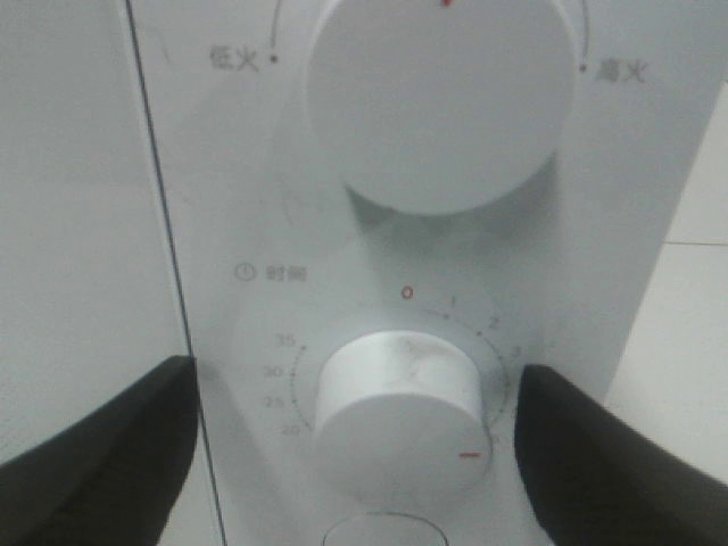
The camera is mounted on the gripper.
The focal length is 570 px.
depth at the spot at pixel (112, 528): 7.8 cm
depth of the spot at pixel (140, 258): 11.1 cm
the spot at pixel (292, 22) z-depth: 8.7 cm
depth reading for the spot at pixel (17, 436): 13.8 cm
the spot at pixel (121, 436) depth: 8.2 cm
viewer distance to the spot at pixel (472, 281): 10.9 cm
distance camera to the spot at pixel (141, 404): 9.1 cm
